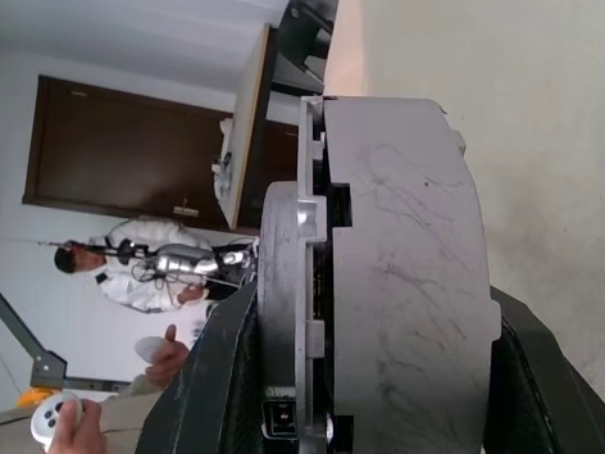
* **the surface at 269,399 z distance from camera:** 3 in
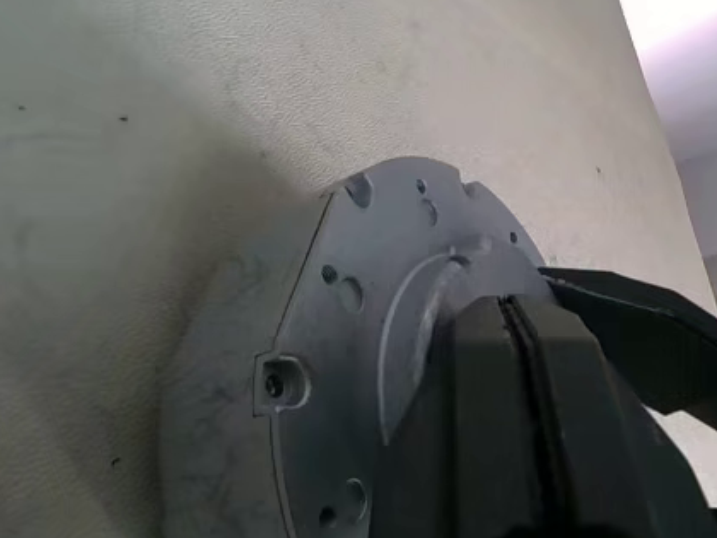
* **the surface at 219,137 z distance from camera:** 5 in
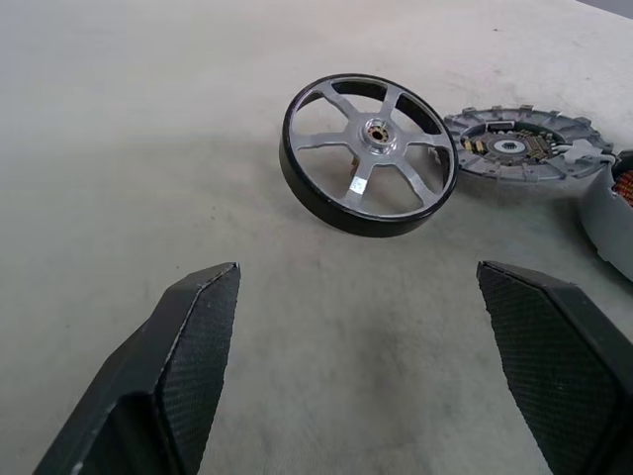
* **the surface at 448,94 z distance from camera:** 10 in
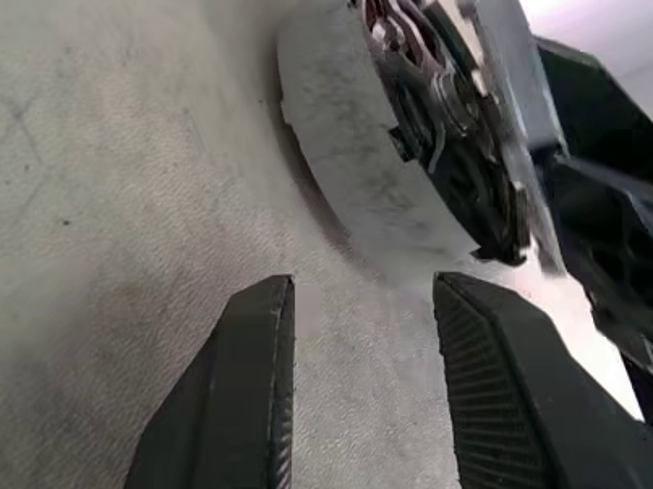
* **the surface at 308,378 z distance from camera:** 5 in
